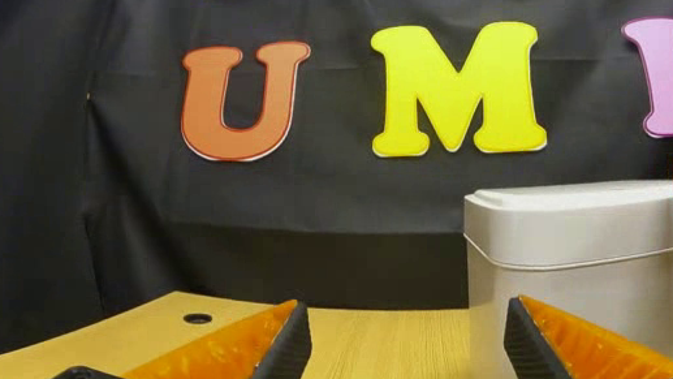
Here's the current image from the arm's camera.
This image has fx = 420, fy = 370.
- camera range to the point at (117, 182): 85.1 centimetres
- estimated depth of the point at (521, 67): 73.1 centimetres
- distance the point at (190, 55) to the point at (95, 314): 71.5 centimetres
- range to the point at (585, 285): 23.8 centimetres
